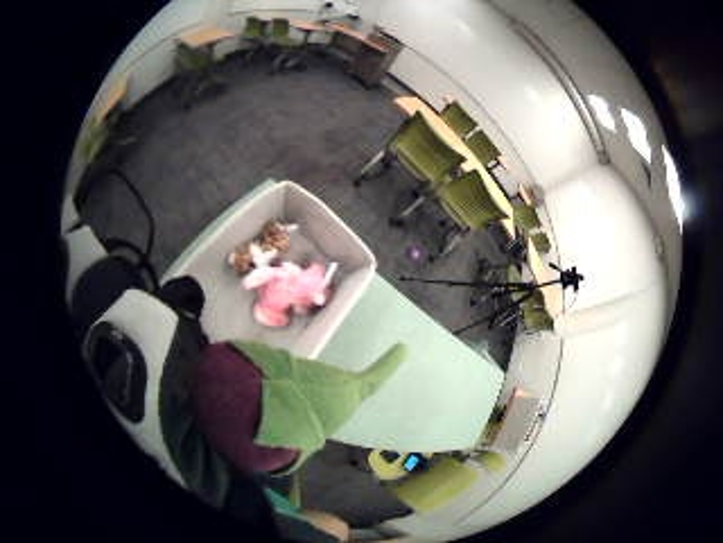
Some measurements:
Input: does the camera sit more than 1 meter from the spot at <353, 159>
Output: Yes
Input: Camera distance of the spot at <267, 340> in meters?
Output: 0.29 meters or so.
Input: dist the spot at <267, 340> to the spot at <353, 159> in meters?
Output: The distance is about 1.72 meters.
